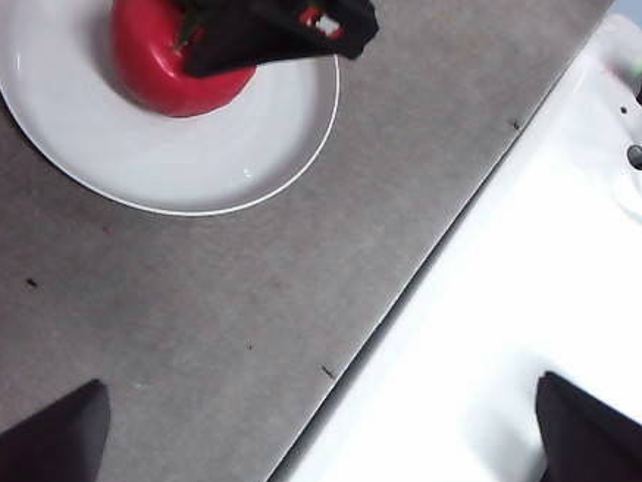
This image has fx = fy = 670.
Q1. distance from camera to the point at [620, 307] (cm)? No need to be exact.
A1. I'd say 45 cm.

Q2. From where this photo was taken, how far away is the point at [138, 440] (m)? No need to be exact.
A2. It's roughly 0.33 m from the lens.

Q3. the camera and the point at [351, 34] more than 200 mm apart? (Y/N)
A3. Y

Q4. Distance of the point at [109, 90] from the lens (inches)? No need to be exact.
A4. Around 14 in.

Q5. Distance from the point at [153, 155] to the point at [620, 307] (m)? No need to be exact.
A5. Best guess: 0.32 m.

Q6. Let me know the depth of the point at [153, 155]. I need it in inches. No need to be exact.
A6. Roughly 14 in from the viewpoint.

